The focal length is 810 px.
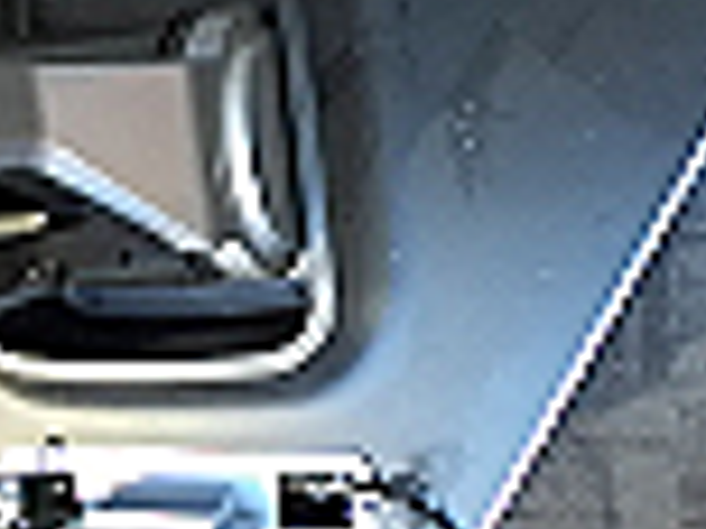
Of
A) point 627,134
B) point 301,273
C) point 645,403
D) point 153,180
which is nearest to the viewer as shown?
point 153,180

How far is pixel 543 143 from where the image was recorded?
1.255 feet

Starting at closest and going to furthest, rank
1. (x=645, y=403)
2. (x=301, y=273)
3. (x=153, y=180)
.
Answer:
(x=153, y=180)
(x=301, y=273)
(x=645, y=403)

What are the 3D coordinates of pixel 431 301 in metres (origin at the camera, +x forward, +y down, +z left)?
(0.405, 0.018, -0.039)

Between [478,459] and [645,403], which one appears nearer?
[478,459]

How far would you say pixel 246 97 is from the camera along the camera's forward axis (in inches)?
13.55

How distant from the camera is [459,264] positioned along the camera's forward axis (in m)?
0.399

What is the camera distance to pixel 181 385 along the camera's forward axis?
1.470 feet

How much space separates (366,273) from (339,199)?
4.0 cm

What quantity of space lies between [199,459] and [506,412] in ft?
0.557

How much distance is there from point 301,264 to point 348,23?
124 millimetres

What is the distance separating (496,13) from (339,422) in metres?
0.220

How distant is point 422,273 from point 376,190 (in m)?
0.048

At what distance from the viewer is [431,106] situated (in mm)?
395

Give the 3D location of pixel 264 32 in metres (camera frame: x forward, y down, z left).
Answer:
(0.367, -0.107, 0.040)

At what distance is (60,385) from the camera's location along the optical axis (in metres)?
0.470

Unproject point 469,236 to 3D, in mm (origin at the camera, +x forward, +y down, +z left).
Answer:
(397, -14, -57)

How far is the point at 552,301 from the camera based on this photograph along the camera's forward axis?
389mm

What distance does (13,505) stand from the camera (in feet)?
1.598

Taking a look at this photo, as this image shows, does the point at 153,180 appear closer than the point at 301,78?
Yes

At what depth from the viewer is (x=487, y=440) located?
406mm

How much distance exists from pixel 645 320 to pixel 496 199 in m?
0.350
